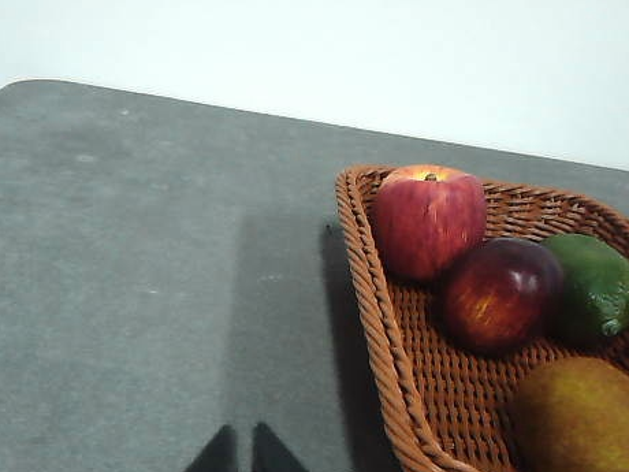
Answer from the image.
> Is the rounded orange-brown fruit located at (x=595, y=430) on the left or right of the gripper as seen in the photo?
Right for the rounded orange-brown fruit located at (x=595, y=430).
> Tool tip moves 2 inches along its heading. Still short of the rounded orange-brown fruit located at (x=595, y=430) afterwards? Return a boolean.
True
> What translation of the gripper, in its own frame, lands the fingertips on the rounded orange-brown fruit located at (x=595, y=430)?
Shift 5.6 inches right, 2.8 inches down and 4.5 inches forward.
